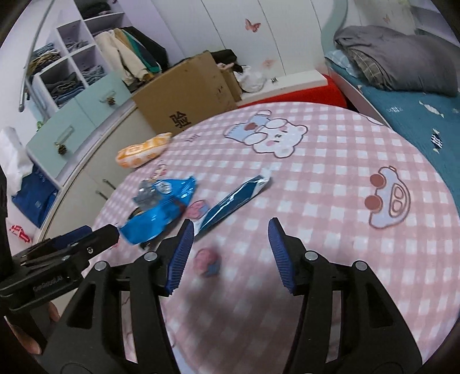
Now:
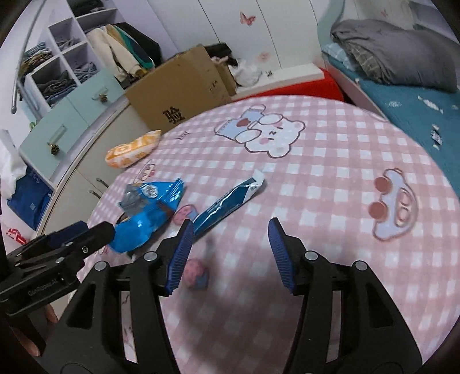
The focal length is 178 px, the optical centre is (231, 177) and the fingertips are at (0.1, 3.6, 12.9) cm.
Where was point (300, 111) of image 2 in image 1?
[303, 116]
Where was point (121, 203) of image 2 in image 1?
[135, 198]
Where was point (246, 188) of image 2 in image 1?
[255, 183]
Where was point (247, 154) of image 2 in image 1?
[254, 155]
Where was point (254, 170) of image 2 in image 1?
[261, 169]
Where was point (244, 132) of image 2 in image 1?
[251, 135]
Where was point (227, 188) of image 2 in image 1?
[237, 184]
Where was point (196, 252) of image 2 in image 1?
[208, 242]
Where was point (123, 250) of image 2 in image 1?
[136, 242]
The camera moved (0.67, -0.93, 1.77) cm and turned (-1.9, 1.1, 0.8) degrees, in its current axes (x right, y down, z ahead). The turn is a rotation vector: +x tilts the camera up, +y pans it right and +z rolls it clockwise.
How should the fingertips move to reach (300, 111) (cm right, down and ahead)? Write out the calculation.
Same point in image 1: (303, 116)
Lens distortion: too large to triangulate
Estimated depth ≈ 21.7 cm
Right of the camera ≈ 9.4 cm
Down from the camera ≈ -8.9 cm
Offset = (right, down, depth) − fingertips = (9.4, -8.9, 21.7) − (0.1, 3.6, 12.9) = (9.3, -12.5, 8.8) cm
Between the fingers? no
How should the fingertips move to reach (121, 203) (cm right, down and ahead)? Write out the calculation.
Same point in image 1: (135, 198)
Lens distortion: too large to triangulate
Estimated depth ≈ 18.2 cm
Right of the camera ≈ -13.1 cm
Down from the camera ≈ 3.1 cm
Offset = (right, down, depth) − fingertips = (-13.1, 3.1, 18.2) − (0.1, 3.6, 12.9) = (-13.2, -0.5, 5.3) cm
Between the fingers? no
